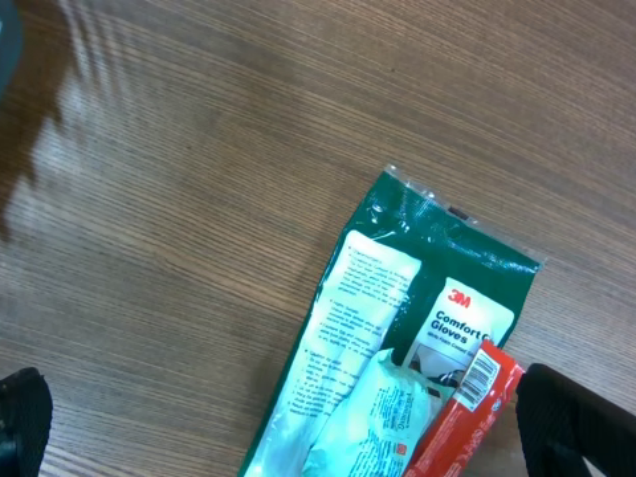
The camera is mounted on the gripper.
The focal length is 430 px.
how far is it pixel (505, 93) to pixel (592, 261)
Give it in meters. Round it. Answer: 0.14 meters
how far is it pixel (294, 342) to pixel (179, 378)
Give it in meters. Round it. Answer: 0.07 meters
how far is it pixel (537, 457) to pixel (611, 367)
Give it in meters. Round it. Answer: 0.30 meters
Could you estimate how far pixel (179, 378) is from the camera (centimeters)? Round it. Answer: 26 centimeters
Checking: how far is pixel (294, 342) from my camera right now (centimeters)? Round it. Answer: 27 centimeters
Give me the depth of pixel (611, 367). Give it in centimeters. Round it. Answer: 33 centimeters
